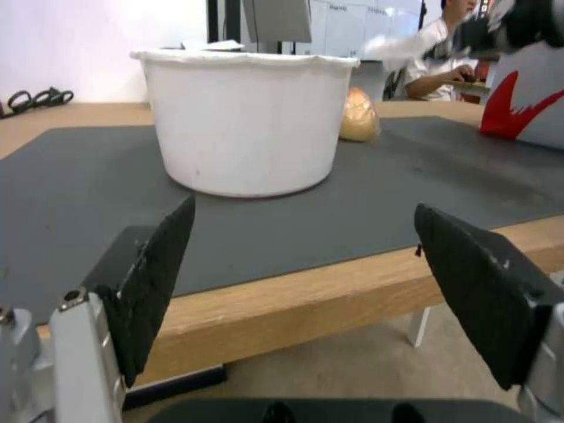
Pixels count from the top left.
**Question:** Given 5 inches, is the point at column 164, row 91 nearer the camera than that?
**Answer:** No

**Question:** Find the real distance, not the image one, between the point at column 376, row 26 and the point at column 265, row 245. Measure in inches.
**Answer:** Just about 131.1 inches.

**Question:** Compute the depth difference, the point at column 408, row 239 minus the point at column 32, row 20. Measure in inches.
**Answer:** Estimated -14.4 inches.

